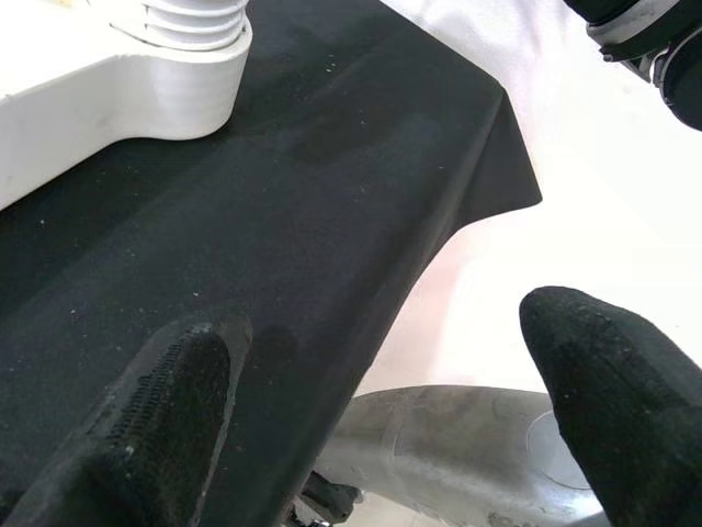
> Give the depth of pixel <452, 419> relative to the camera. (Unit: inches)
13.6 inches.
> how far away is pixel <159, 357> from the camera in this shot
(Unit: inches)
2.9 inches.
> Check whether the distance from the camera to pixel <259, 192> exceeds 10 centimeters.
Yes.
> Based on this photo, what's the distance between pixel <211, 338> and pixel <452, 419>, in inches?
11.8 inches.
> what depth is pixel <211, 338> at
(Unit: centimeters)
8.4 centimeters.
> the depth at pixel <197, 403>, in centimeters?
7.5 centimeters.
